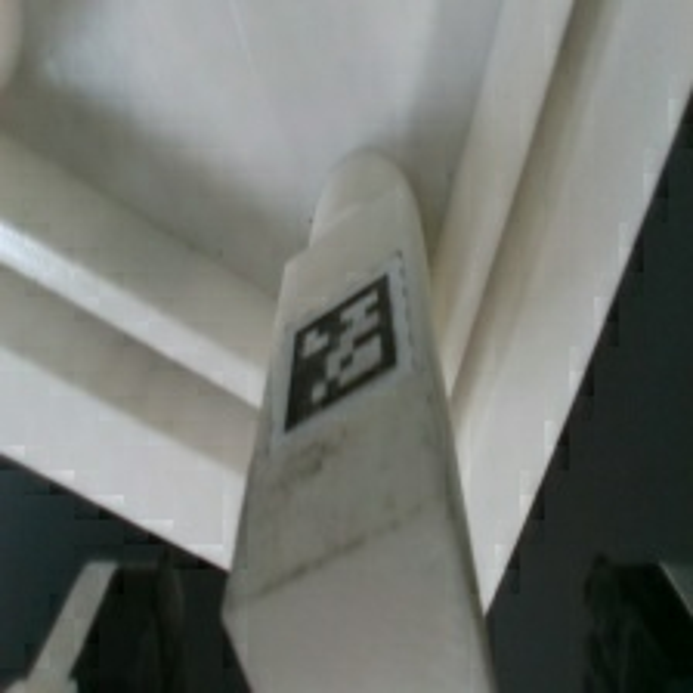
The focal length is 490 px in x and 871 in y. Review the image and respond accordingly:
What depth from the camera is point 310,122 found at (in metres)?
0.135

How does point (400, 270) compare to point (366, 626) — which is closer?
point (366, 626)

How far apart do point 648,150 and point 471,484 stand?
0.061 meters

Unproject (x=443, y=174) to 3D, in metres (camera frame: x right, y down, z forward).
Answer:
(0.026, -0.026, 0.138)

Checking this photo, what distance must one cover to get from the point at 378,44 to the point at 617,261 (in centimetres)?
6.6

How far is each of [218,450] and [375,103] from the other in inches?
2.68

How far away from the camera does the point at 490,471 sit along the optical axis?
0.131 m

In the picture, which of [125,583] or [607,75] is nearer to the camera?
[125,583]

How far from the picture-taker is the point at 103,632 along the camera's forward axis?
0.071 meters

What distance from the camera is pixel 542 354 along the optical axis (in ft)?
0.399

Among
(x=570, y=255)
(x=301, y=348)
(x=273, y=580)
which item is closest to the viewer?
(x=273, y=580)

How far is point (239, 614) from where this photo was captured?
63mm

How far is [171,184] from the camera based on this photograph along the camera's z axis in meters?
0.140

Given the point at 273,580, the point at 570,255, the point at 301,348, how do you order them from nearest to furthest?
the point at 273,580 < the point at 301,348 < the point at 570,255

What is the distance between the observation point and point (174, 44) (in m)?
0.130

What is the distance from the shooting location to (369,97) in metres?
0.133

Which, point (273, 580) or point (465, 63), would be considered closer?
point (273, 580)

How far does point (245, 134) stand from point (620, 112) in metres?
0.092

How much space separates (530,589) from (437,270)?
8.5 cm

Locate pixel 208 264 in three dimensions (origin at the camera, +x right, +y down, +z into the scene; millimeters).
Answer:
(-42, -13, 144)

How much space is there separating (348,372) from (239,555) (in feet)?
0.080

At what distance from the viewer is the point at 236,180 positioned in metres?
0.139

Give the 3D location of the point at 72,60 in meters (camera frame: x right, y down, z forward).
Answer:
(-0.075, -0.042, 0.131)
